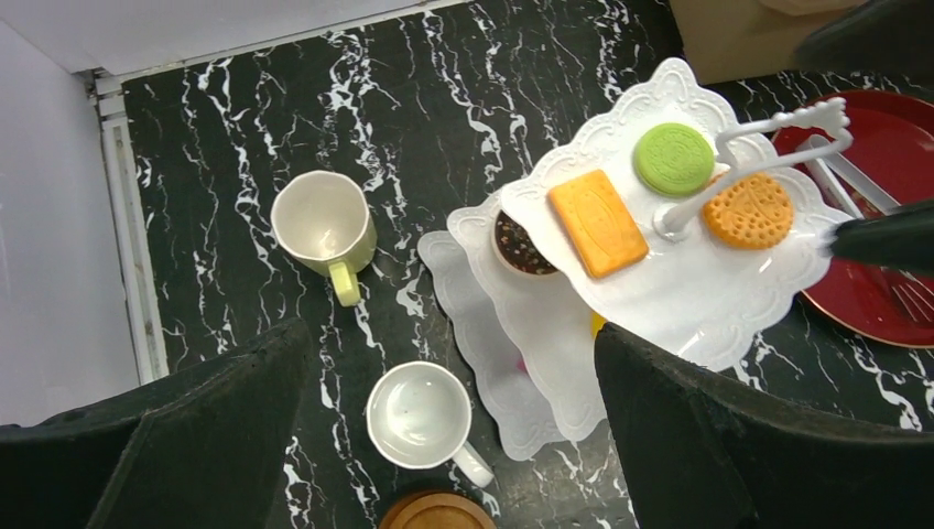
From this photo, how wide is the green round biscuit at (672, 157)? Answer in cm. Approximately 4.4 centimetres
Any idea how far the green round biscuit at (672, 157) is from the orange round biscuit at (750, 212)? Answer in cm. Approximately 5.1 centimetres
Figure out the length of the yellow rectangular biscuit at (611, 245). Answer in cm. Approximately 5.4 centimetres
